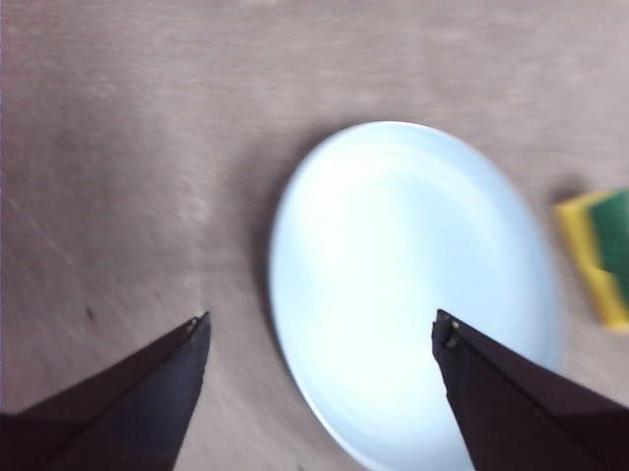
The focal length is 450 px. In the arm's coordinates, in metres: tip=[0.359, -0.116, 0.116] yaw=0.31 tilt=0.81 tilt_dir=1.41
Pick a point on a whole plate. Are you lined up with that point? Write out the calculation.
Whole plate: at (400, 226)
Spot straight below the gripper: (230, 354)
Gap right in the picture ~ 0.102 m
Gap up in the picture ~ 0.082 m
Picture right, in the arm's axes = (cos(yaw), sin(yaw)) = (cos(0.31), sin(0.31)) = (0.952, 0.305)
Picture up, in the arm's axes = (-sin(yaw), cos(yaw)) = (-0.305, 0.952)
Move = gap right * picture right + gap up * picture up = 0.102 * (0.952, 0.305) + 0.082 * (-0.305, 0.952) = (0.072, 0.109) m
Target = tip + move = (0.359, -0.116) + (0.072, 0.109) = (0.431, -0.007) m
Length of the move = sqrt(0.072**2 + 0.109**2) = 0.131 m
Lined up (within 0.02 m)? 0.131 >= 0.02, so no
